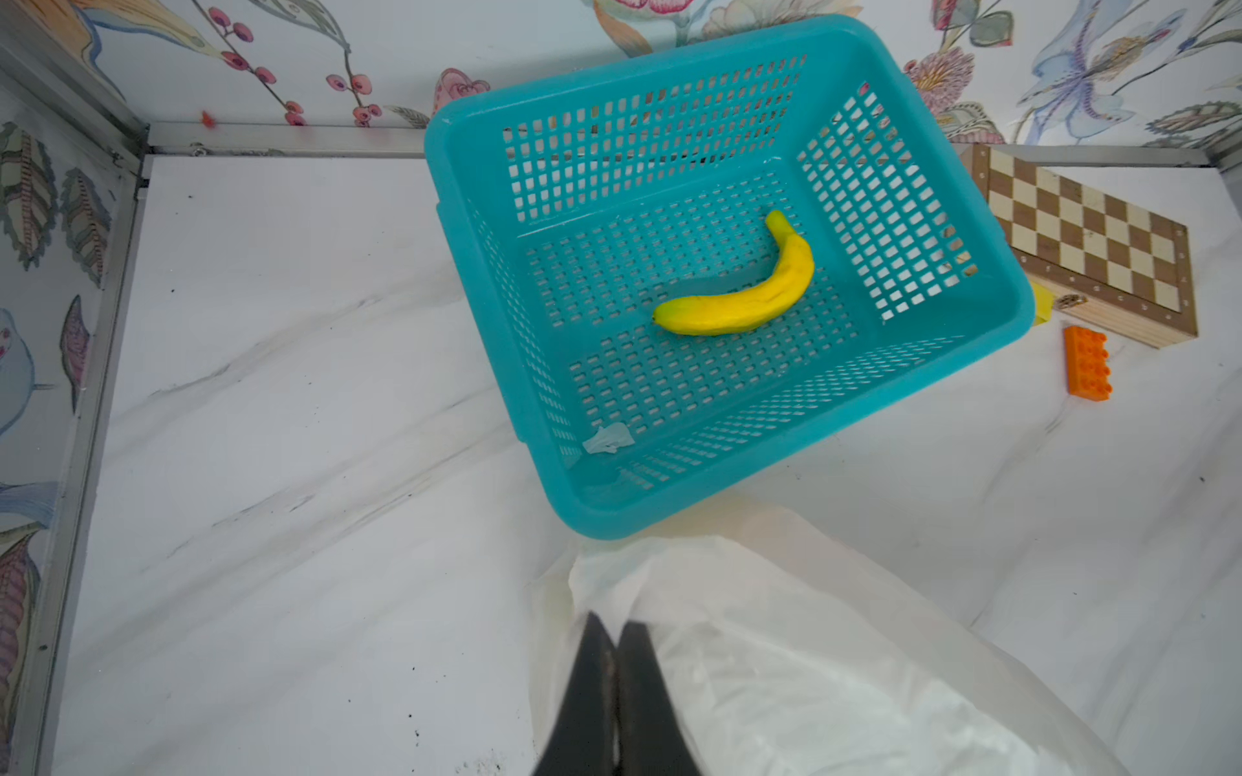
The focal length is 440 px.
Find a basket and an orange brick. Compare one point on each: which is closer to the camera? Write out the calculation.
Basket: at (614, 176), depth ≈ 35.9 cm
Orange brick: at (1089, 373), depth ≈ 40.8 cm
Compare the depths: 35.9 < 40.8
Answer: basket
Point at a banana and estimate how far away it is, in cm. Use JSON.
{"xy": [739, 311], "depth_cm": 34.1}
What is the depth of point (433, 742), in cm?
27.4
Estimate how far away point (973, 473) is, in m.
0.38
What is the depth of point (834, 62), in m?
0.35
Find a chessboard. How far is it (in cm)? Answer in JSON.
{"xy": [1106, 251], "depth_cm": 41.9}
